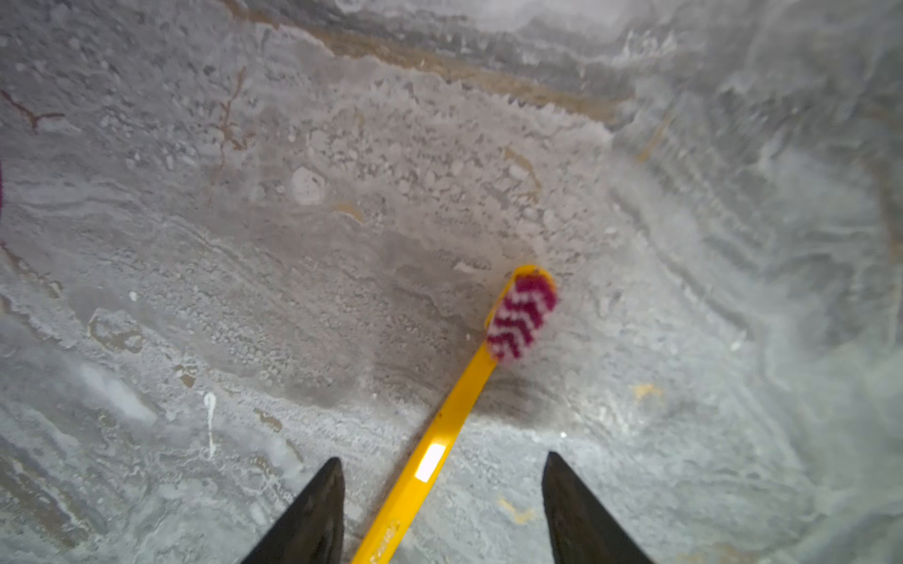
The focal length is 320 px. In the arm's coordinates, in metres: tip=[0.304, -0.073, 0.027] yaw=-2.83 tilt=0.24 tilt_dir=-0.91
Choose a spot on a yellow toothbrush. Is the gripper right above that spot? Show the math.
Yellow toothbrush: at (460, 405)
Spot straight below the gripper: (445, 444)
Offset right in the image ~ 0.005 m
Offset up in the image ~ 0.013 m
Image right, in the arm's axes = (cos(yaw), sin(yaw)) = (cos(-2.83), sin(-2.83)) = (-0.952, -0.307)
Image up, in the arm's axes = (-sin(yaw), cos(yaw)) = (0.307, -0.952)
Move = offset right * image right + offset up * image up = 0.005 * (-0.952, -0.307) + 0.013 * (0.307, -0.952) = (-0.001, -0.014) m
Goal = tip + move = (0.304, -0.073) + (-0.001, -0.014) = (0.303, -0.087) m
Length of the move = sqrt((-0.001)**2 + (-0.014)**2) = 0.014 m
Lined up (within 0.02 m)? 0.014 < 0.02, so yes
